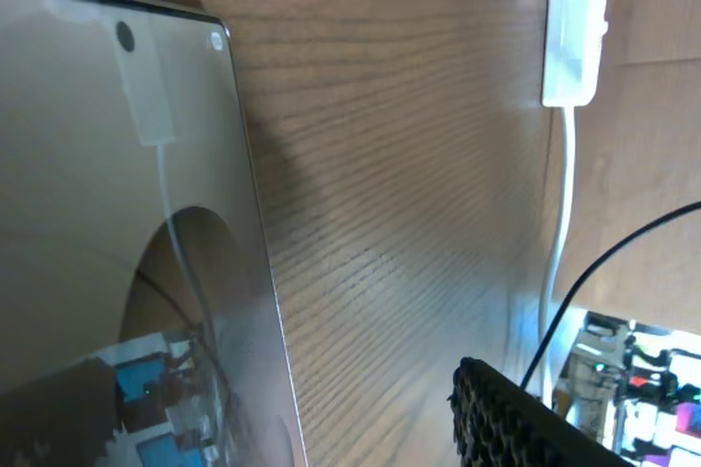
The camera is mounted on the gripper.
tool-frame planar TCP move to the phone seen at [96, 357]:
left 4 cm; up 2 cm
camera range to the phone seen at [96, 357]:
8 cm
